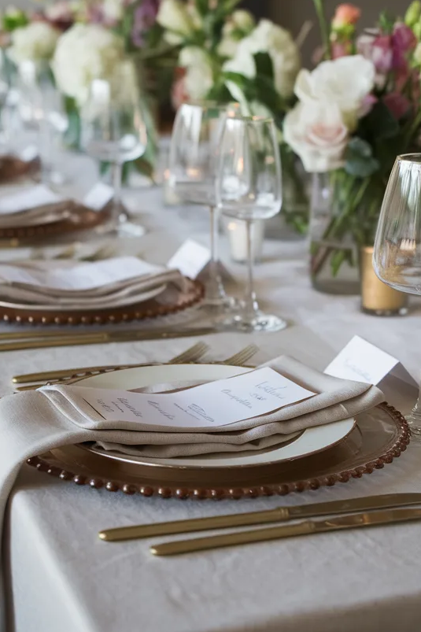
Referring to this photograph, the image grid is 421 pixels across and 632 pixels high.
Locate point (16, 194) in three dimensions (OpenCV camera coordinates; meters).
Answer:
(-0.36, -0.23, 2.03)

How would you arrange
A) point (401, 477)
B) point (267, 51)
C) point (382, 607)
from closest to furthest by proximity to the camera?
point (382, 607)
point (401, 477)
point (267, 51)

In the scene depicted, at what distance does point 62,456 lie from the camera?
2.97 ft

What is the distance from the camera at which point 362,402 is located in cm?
95

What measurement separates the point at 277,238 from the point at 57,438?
1.06 meters

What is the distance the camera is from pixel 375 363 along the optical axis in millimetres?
1088

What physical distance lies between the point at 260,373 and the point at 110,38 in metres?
1.42

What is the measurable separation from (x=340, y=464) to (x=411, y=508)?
74 millimetres

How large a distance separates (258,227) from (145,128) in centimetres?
38

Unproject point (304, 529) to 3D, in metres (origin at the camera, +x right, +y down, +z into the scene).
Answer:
(0.07, 0.15, 0.81)

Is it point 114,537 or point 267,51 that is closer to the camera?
point 114,537

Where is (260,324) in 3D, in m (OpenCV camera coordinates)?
(0.06, 0.01, 1.35)

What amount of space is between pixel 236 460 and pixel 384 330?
1.70ft

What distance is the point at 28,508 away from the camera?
2.77 feet

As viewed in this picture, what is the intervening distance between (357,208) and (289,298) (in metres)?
0.15

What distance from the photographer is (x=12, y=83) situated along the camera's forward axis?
276cm

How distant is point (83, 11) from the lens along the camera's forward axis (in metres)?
2.73

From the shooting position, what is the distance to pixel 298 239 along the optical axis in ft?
6.15

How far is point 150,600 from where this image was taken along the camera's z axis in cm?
72

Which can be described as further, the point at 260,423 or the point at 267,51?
the point at 267,51

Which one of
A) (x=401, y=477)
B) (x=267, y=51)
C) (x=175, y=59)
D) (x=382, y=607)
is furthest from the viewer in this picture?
(x=175, y=59)

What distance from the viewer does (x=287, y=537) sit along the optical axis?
0.80 meters

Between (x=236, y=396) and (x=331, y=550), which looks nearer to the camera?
(x=331, y=550)
